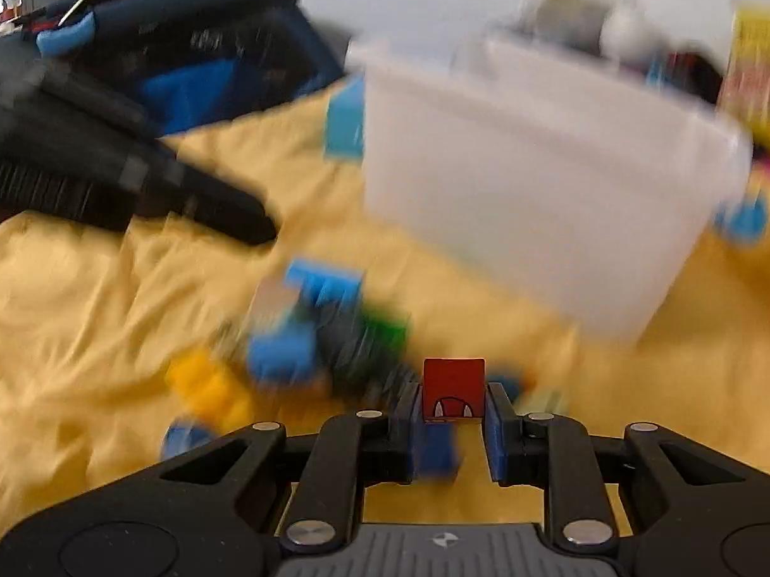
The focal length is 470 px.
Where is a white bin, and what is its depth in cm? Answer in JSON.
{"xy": [522, 188], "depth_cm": 28.4}
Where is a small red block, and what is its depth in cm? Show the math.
Pixel: (453, 388)
Edges: (453, 359), (453, 419)
Apparent size = 419 - 359 = 60 px
Physical size ≈ 1.9 cm
Depth = focal length · physical size / apparent size = 470 · 1.9 / 60 = 14.9 cm
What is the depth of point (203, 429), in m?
0.19
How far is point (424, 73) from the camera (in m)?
0.27
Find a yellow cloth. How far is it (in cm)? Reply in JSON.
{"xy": [79, 334], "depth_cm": 23.5}
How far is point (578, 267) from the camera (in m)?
0.29
